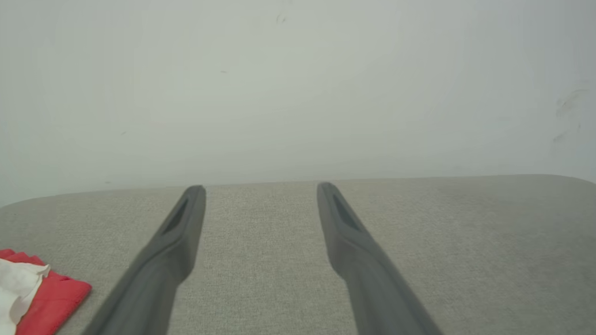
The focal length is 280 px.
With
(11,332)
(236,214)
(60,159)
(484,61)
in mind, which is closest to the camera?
(11,332)

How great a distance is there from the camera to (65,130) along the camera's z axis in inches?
20.20

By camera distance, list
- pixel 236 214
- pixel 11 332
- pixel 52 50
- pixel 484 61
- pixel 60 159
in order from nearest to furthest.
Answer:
pixel 11 332 → pixel 236 214 → pixel 52 50 → pixel 60 159 → pixel 484 61

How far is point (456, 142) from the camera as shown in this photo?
698 mm

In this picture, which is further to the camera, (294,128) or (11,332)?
(294,128)

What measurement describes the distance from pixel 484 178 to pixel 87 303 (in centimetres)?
63.0

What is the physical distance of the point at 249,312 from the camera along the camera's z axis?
0.238 m

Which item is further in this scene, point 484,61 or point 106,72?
point 484,61

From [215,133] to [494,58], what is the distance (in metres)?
0.619

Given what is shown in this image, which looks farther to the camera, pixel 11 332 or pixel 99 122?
pixel 99 122

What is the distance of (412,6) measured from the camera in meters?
0.550

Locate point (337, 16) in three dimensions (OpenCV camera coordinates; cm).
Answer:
(7.3, -27.9, 53.1)

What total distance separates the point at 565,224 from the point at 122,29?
0.747 m

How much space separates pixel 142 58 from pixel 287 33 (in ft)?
0.883

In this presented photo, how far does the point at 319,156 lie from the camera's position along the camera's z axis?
637 millimetres

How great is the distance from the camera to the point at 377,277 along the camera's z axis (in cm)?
6.8

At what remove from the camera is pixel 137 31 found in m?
0.471

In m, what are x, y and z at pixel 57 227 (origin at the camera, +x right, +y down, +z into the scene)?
(-0.306, 0.077, 0.328)

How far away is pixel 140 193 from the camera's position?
42.9 cm

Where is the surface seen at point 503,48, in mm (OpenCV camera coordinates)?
(436, -255, 624)

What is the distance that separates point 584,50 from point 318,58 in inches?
25.08

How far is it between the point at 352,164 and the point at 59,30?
620mm

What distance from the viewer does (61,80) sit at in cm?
47.5
